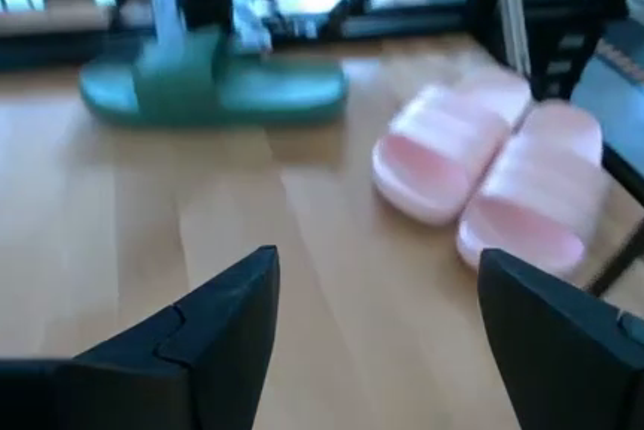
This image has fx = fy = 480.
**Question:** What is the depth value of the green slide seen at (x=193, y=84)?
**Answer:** 45.1 cm or so.

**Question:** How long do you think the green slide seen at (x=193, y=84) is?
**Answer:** I'd guess 26.4 cm.

